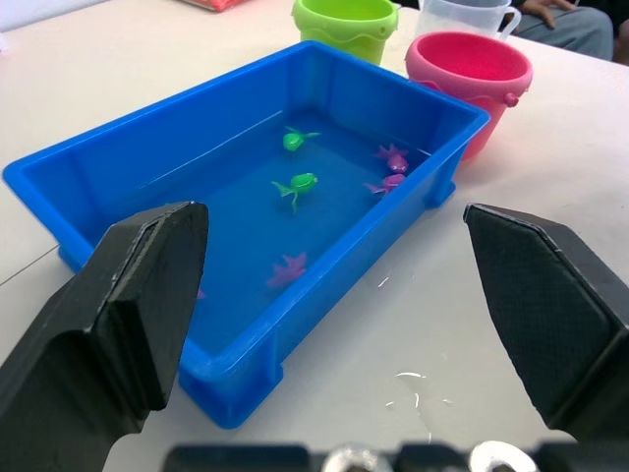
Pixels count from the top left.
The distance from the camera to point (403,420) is 20.3 cm.
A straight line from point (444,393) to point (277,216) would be 16.4 cm long.
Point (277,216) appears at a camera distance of 29.1 cm.
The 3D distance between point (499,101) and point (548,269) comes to 30.7 cm.
